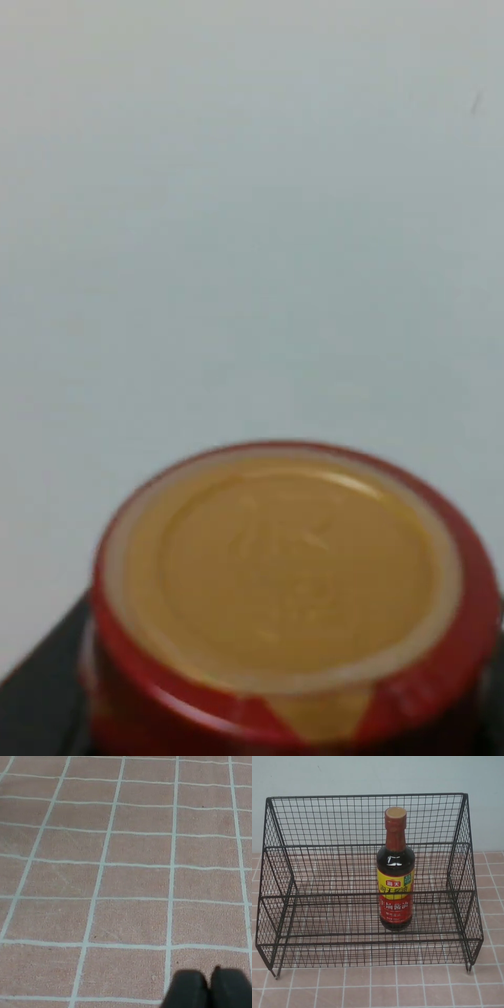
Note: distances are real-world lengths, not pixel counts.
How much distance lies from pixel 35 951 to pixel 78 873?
0.076 meters

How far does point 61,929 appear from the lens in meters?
0.378

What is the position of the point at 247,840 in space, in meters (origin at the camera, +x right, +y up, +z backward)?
(0.093, 0.032, -0.451)

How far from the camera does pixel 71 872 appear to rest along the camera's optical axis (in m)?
0.421

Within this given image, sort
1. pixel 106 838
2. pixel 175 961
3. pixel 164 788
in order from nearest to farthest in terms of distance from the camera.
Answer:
1. pixel 175 961
2. pixel 106 838
3. pixel 164 788

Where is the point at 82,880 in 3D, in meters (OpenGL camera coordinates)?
(-0.029, 0.001, -0.414)

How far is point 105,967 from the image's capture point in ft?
1.158

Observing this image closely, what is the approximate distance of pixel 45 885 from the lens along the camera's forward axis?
41.1 cm

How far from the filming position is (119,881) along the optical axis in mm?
414

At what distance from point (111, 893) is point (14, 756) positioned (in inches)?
8.44

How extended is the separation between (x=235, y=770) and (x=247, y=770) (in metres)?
0.010

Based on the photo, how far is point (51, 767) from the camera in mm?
540

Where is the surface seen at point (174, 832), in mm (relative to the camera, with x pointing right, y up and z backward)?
(37, 39, -461)

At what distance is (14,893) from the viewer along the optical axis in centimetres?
40.4

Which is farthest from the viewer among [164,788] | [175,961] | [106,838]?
[164,788]

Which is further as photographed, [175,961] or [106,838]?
[106,838]

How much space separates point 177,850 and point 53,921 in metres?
0.112

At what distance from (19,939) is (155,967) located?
3.32 inches

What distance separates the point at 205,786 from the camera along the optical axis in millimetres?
515

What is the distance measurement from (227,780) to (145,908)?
0.611 feet

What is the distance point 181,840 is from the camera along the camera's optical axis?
0.451 metres

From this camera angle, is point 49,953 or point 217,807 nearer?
point 49,953

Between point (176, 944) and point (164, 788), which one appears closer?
point (176, 944)
